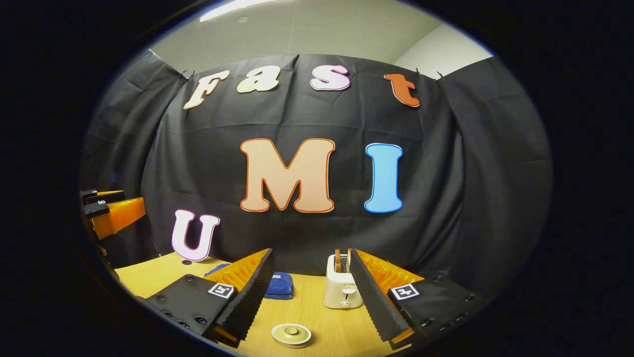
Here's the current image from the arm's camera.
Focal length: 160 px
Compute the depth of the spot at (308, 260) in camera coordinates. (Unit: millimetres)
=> 609 mm
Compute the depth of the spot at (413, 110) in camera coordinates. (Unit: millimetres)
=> 668 mm
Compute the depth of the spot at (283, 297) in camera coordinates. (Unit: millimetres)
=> 389 mm
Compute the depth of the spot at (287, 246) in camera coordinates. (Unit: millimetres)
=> 617 mm
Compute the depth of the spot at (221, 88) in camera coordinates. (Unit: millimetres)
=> 617 mm
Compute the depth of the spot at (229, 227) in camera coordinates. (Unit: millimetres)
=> 608 mm
